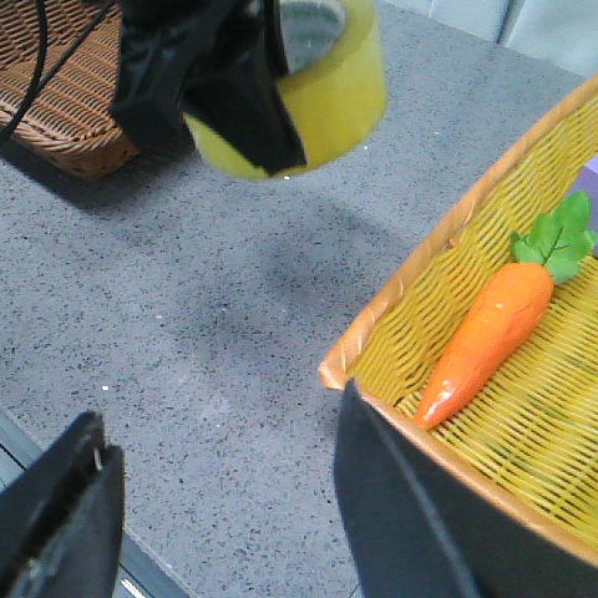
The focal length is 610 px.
1. Should a centred tool travel away from or towards the right side of the frame to grab the toy carrot?
towards
2. If this photo were printed across a two-page spread, which page would the toy carrot be on, right or left?
right
3. Would the yellow basket at (531, 445) appear on the left or right if this photo were shown unmirrored?
right
4. To get the purple block at (597, 175) farther from the gripper, should someone slide it right or left in the camera image?
right
5. Turning the image 90 degrees counterclockwise, in which half would the purple block at (597, 175) land, top or bottom?
top
6. Which way should the gripper move sideways to bump into the tape, left or right, from the camera's view?
right
